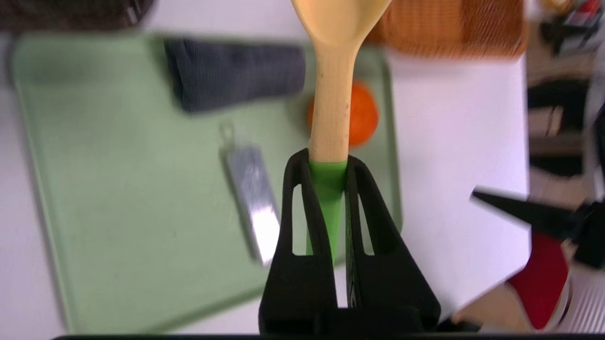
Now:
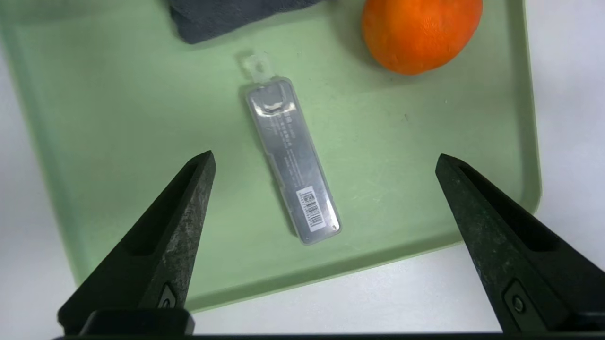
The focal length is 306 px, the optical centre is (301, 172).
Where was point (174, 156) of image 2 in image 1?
[164, 200]
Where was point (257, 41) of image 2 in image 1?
[236, 116]
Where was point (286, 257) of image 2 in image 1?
[245, 278]
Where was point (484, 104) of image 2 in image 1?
[373, 169]
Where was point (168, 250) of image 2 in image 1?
on the gripper
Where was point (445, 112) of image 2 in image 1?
hidden
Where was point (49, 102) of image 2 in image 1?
[54, 151]
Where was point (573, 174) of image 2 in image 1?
[418, 214]
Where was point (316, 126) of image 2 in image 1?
[272, 180]
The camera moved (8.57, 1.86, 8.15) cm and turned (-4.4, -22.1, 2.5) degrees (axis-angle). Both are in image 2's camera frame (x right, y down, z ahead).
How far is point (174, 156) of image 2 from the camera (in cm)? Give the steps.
In image 1: (164, 200)
Lens distortion: small
Corrected for the turn = (164, 200) rotated by (4.4, 22.1, -2.5) degrees = (291, 178)
Parallax in x = 291 - 174 = 117 px
Pixels from centre = 291 - 301 = -10 px
Depth = (focal length × move right - pixels from centre × move ahead) / parallax = (306 × 8.57 - (-10) × 8.15) / 117 = (2622.42 - (-81.5)) / 117 = 2703.92 / 117 = 23.1 cm
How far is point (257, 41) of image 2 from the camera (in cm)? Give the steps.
In image 1: (236, 116)
Lens distortion: small
Corrected for the turn = (236, 116) rotated by (4.4, 22.1, -2.5) degrees = (353, 92)
Parallax in x = 353 - 257 = 96 px
Pixels from centre = 353 - 301 = 52 px
Depth = (focal length × move right - pixels from centre × move ahead) / parallax = (306 × 8.57 - 52 × 8.15) / 96 = (2622.42 - 423.8) / 96 = 2198.62 / 96 = 22.9 cm
